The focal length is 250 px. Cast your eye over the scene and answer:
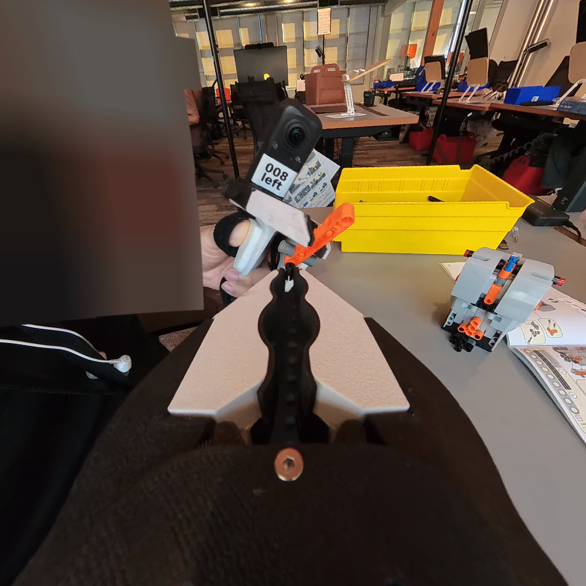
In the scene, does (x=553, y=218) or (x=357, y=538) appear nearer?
(x=357, y=538)

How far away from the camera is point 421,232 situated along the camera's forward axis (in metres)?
0.424

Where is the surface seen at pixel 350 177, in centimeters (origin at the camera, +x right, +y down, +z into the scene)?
(13.4, -26.7, 56.7)

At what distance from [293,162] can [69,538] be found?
26.8 centimetres

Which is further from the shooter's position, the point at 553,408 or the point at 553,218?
the point at 553,218

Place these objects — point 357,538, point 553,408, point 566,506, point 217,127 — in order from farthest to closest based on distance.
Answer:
point 217,127 > point 553,408 > point 566,506 > point 357,538

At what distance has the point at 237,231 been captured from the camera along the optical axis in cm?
18.0

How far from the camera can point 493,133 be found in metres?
3.329

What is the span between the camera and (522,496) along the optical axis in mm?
192

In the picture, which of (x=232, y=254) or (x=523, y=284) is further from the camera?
(x=523, y=284)

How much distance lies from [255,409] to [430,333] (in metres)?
0.312

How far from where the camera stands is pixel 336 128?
4.662ft

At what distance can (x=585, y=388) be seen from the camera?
0.801 ft

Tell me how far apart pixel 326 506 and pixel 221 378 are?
41 millimetres

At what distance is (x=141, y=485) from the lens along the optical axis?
47 mm

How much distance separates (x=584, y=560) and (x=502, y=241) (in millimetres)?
455

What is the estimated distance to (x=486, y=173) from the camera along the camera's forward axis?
0.475m

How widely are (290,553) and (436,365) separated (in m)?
0.298

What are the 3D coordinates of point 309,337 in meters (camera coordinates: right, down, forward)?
(0.020, 0.055, 0.301)

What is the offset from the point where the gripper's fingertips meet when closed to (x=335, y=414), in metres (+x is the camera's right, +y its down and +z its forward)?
(0.014, 0.047, -0.085)

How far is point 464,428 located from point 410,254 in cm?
45.0

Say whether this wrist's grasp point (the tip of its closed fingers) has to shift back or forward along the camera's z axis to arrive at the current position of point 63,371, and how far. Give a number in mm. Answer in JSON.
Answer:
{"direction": "forward", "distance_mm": 21}

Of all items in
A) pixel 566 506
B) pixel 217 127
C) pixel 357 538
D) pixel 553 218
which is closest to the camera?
pixel 357 538

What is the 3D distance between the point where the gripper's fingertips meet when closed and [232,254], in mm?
61

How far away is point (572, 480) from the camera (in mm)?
198

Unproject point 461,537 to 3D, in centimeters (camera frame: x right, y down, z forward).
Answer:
(2.8, 4.1, 4.1)

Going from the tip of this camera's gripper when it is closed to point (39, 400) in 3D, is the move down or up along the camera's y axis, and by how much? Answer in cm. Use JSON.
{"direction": "down", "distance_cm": 8.3}
